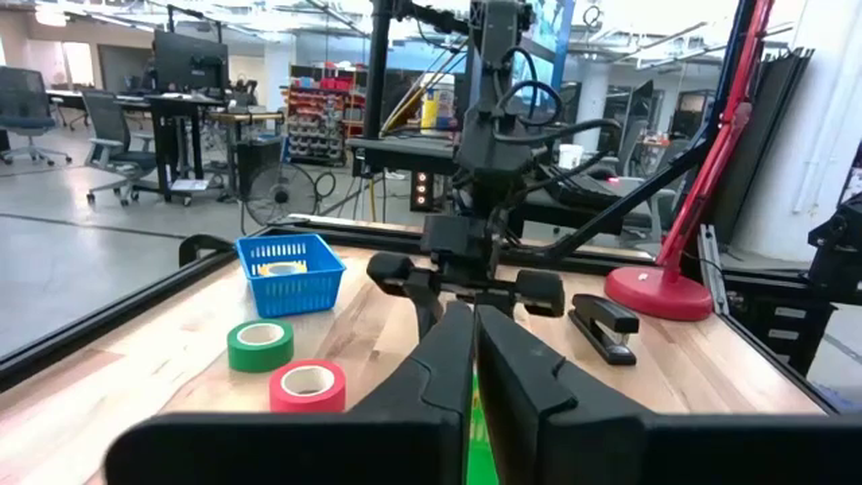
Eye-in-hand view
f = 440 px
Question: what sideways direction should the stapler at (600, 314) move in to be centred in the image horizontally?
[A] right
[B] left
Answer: B

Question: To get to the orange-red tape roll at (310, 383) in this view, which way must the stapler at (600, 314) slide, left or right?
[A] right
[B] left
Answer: B

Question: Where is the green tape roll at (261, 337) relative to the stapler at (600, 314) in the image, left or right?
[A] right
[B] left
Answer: B

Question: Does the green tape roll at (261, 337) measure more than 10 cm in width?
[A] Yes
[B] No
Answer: B

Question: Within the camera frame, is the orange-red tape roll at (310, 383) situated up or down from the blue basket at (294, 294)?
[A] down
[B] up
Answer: A

